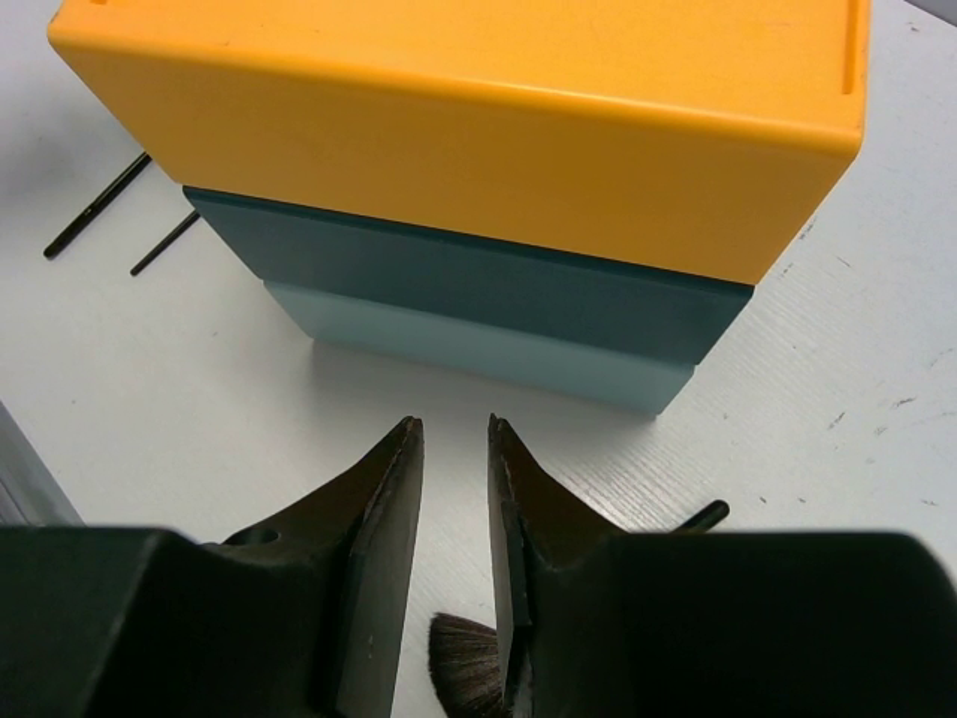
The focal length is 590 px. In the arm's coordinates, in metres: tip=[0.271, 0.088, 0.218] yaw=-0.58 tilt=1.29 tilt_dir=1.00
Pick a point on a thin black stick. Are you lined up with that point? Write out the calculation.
Thin black stick: at (121, 183)
Spot straight below the gripper: (487, 534)
Error right in the picture ≈ -0.282 m
Error up in the picture ≈ 0.261 m
Picture right, in the arm's axes = (cos(yaw), sin(yaw)) = (cos(-0.58), sin(-0.58)) = (0.836, -0.548)
Picture up, in the arm's axes = (-sin(yaw), cos(yaw)) = (0.548, 0.836)
Move = error right * picture right + error up * picture up = -0.282 * (0.836, -0.548) + 0.261 * (0.548, 0.836) = (-0.093, 0.373) m
Target = tip + move = (0.271, 0.088) + (-0.093, 0.373) = (0.178, 0.461) m
Distance to move = sqrt((-0.093)^2 + 0.373^2) = 0.384 m
Lined up (within 0.02 m)? 0.384 >= 0.02, so no
